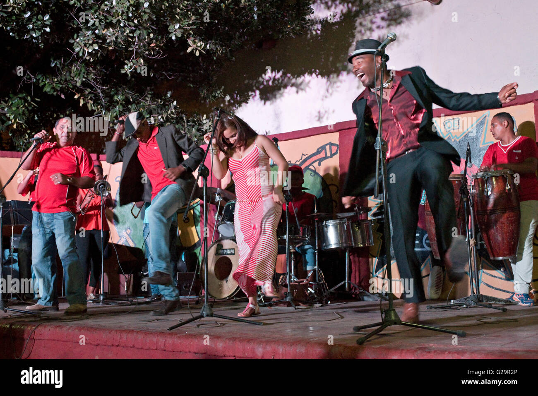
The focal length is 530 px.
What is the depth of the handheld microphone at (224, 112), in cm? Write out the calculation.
Edge pixels: (213, 108), (232, 117)
Physical size across the line of sight ≈ 19.9 cm
Apparent size = √((232 - 213)² + (117 - 108)²) = 21 px
Depth = focal length · physical size / apparent size = 530 · 19.9 / 21 = 502.2 cm
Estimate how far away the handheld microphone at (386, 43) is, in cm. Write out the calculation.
Edge pixels: (395, 33), (376, 51)
Physical size across the line of sight ≈ 18.7 cm
Apparent size = √((395 - 376)² + (51 - 33)²) = 26 px
Depth = focal length · physical size / apparent size = 530 · 18.7 / 26 = 381.2 cm
